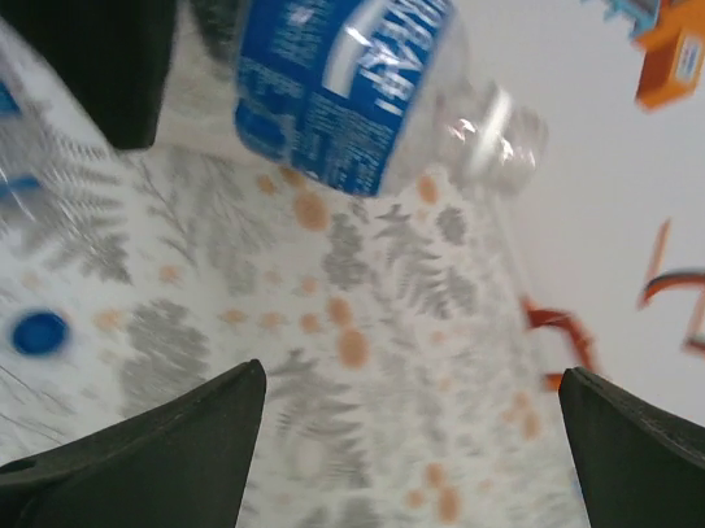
If this were one lens of a stereo pair, which would show the smaller disparity between left and right images: the cap at (39, 332) or the bottle at (344, 84)?
The cap
A sideways reach starts at the bottle at (344, 84) and ends at the cap at (39, 332). Which image direction is that, left or right?
Left
Would an on-camera flash light the cap at (39, 332) more strongly than the bottle at (344, 84)?
No
Sliding the bottle at (344, 84) straight sideways in the image until it meets the cap at (39, 332), which direction would it travel: left or right?
Left
Scanning this photo from bottom to top, which of the cap at (39, 332) or the bottle at (344, 84) do you reach last?
The bottle
